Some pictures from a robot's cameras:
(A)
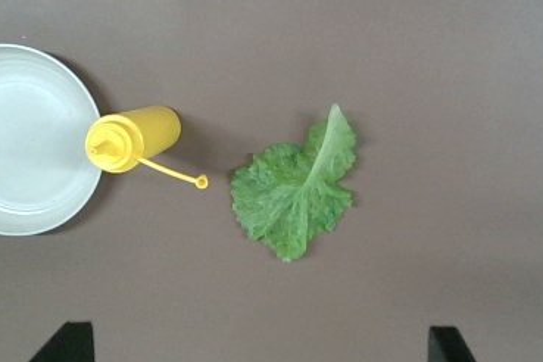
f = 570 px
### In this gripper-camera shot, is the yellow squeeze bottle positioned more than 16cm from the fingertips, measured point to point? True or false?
true

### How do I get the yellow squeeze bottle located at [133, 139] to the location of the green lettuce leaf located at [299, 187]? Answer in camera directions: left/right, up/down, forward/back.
13.2cm right; 5.2cm down; 13.3cm forward

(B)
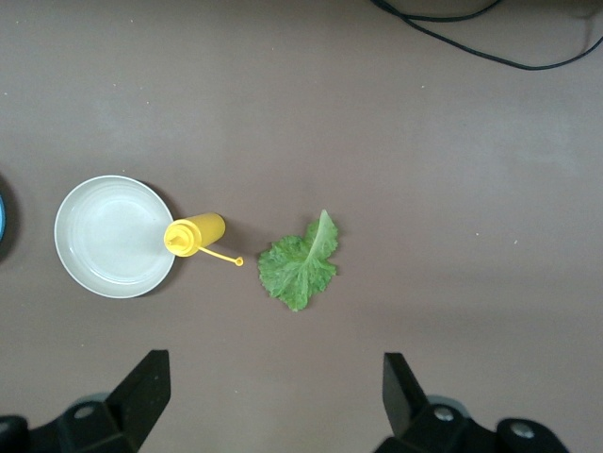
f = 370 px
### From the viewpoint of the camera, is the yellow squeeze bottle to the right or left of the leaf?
left

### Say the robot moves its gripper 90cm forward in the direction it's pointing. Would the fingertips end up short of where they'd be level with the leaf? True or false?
false

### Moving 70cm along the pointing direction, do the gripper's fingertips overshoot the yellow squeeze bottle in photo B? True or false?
true

